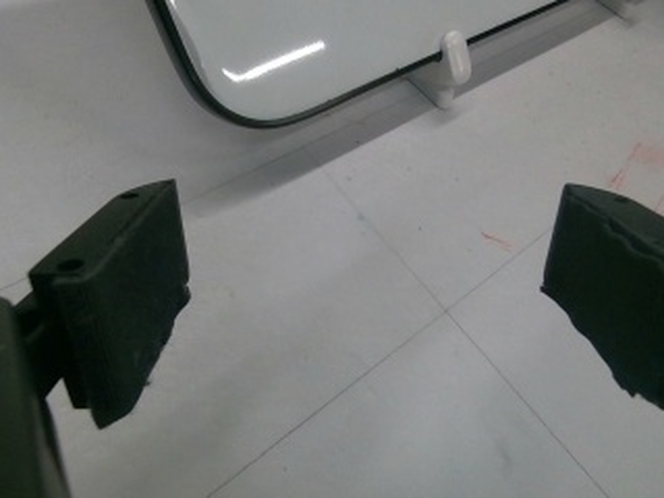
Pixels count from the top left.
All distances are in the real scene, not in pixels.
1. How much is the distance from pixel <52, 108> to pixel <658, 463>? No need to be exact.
~27 cm
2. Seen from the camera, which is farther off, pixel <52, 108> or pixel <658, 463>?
Pixel <52, 108>
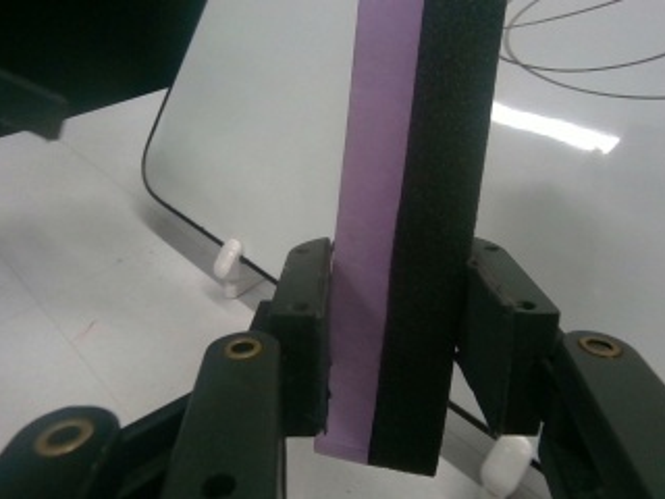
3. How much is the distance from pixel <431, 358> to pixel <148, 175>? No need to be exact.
~28 cm
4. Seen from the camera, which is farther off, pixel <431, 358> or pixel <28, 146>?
Pixel <28, 146>
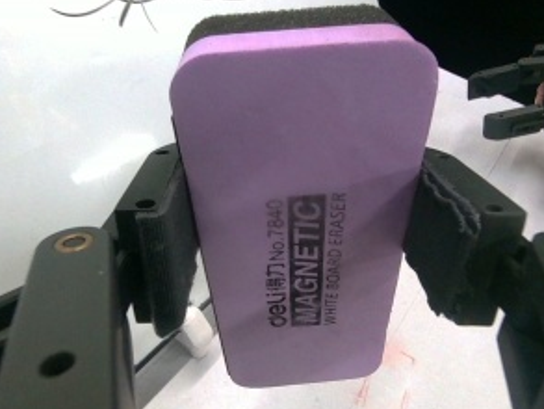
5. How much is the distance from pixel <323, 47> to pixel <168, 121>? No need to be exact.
~13 cm
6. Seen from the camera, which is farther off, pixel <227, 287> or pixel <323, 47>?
Pixel <227, 287>
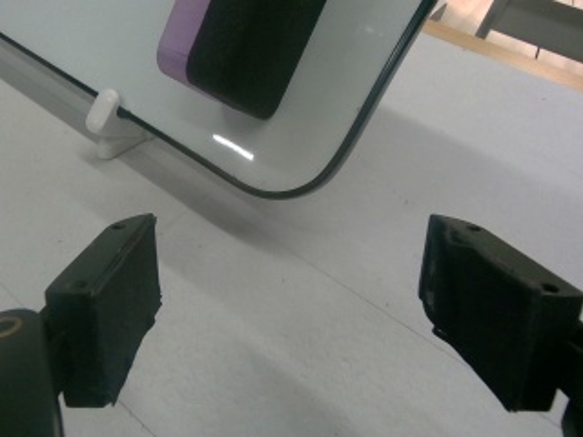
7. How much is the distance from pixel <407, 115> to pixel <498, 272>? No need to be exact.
~22 cm
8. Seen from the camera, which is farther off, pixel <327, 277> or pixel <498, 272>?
Pixel <327, 277>
